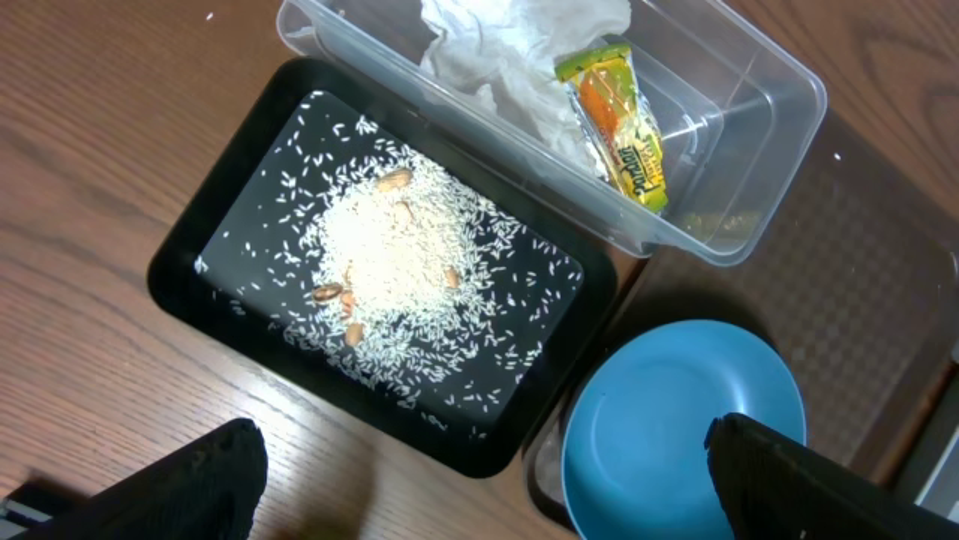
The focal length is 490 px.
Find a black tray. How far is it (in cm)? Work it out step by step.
Position in the image: (204, 305)
Endpoints: (216, 164), (567, 378)
Apparent size = sqrt((567 - 216)^2 + (378 - 164)^2) = 411 px
Real size: about 29.5 cm
Distance from the camera = focal length * real size / apparent size = 490 * 29.5 / 411 = 35.2 cm
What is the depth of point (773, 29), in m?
0.41
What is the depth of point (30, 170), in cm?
31.5
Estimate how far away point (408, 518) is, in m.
0.38
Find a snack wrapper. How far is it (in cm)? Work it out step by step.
Position in the image: (597, 77)
Endpoints: (590, 143), (654, 120)
Apparent size = sqrt((654 - 590)^2 + (143 - 120)^2) = 68 px
Real size: about 5.0 cm
Distance from the camera = focal length * real size / apparent size = 490 * 5.0 / 68 = 36.0 cm
